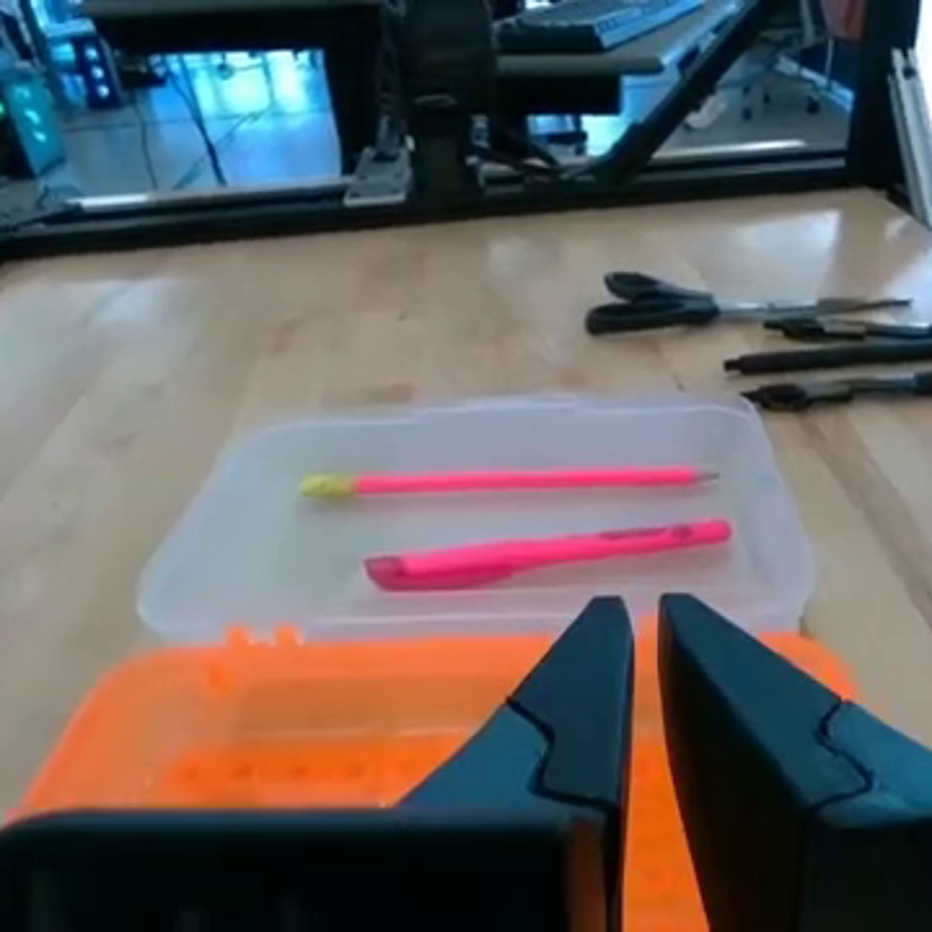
If this photo were rotated 90 degrees clockwise, would the pink pen near column 456, row 568 end up below or above the pink pencil near column 612, row 477?
a) below b) above
Answer: b) above
Suppose the pink pencil near column 612, row 477 stays put and the pink pen near column 456, row 568 gets nudged away from it. Seen from the camera, does the pink pen near column 456, row 568 slide left or right?
a) right b) left
Answer: b) left
